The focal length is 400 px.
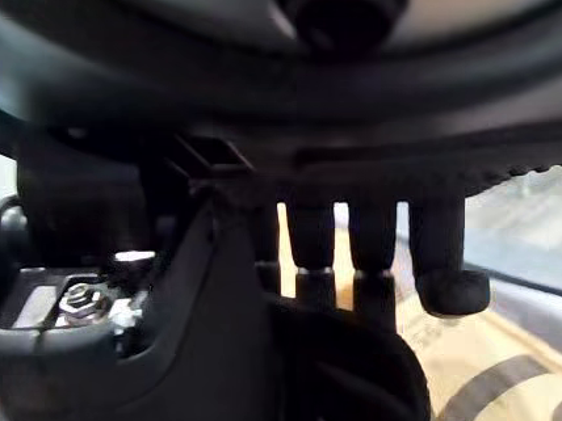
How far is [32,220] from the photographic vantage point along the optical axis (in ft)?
0.211

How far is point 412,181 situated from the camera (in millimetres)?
73

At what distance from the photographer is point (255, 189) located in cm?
8.1

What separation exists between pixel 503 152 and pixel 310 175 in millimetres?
32

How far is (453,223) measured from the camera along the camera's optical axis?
4.23 inches

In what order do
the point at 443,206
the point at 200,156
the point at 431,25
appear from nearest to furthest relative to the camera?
the point at 431,25, the point at 200,156, the point at 443,206

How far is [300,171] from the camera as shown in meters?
0.069

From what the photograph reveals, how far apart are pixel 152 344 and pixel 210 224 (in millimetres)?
20

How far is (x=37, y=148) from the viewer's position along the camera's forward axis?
2.48 inches

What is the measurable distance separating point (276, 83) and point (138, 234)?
31mm

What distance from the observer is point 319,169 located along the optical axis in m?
0.068

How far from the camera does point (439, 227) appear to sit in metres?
0.107

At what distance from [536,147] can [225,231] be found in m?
0.052

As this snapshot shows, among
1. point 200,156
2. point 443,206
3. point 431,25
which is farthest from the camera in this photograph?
point 443,206

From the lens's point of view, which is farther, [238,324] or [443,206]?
[443,206]

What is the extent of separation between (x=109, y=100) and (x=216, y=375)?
1.69 inches

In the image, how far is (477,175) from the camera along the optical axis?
0.072 metres

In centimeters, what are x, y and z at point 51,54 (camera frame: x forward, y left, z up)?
(5.4, 2.9, 1.9)

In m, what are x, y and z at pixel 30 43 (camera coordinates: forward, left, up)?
(0.054, 0.031, 0.020)

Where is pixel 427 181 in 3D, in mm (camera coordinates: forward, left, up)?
(73, -27, 5)

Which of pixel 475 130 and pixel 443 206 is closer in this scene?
pixel 475 130

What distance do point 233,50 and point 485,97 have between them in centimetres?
3.4
